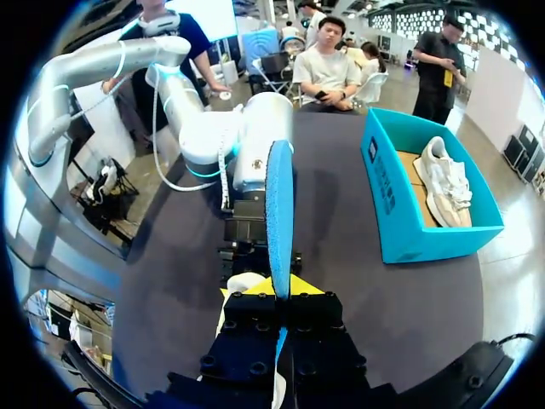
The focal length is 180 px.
From where this photo was taken, how far away is point 242,212? Roughly is fine.
~25 cm.

Estimate depth: point 255,308. Roughly is fine.
~8 cm.

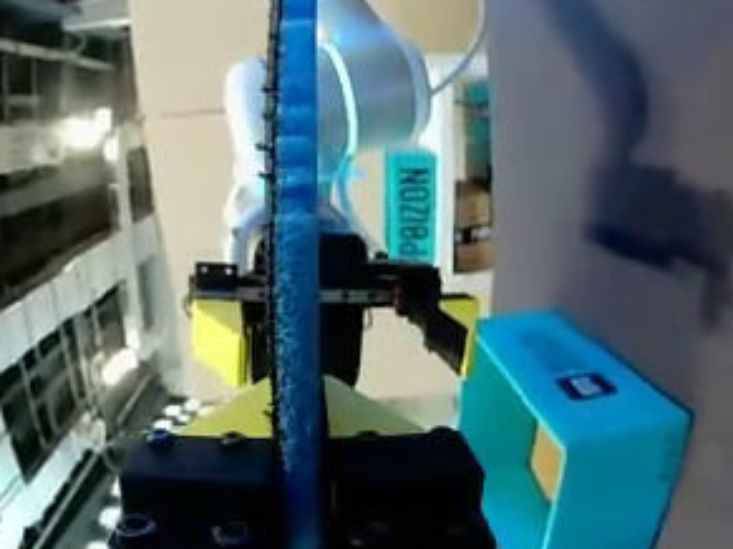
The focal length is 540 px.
From where this photo was taken, how far away is point 353,51? Roughly is fine.
~44 cm.

Estimate depth: point 704,215. Roughly is fine.
~41 cm.

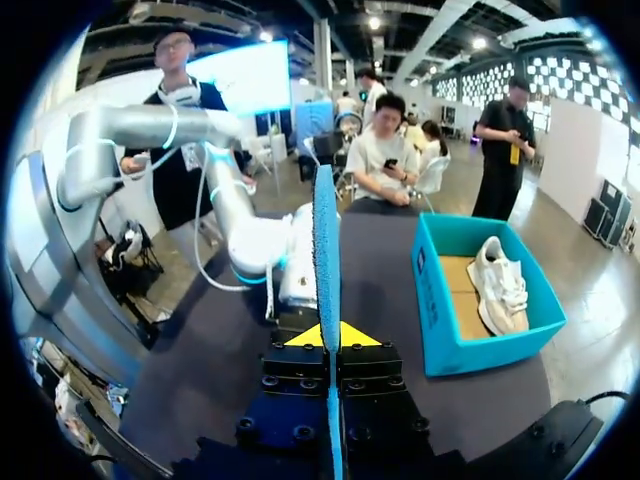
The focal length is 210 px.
From where this photo was taken, how far away is point 490,184? Roughly is fine.
~117 cm.

Estimate depth: point 230,397. Roughly is fine.
~29 cm.

